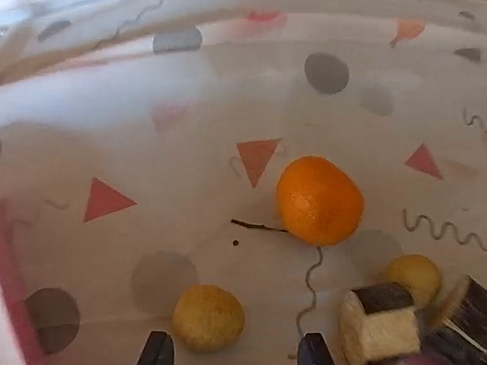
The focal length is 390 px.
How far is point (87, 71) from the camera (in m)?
0.195
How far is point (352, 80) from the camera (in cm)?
23.3
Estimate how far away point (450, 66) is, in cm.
24.2
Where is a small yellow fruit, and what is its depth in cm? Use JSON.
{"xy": [206, 312], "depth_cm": 14.3}
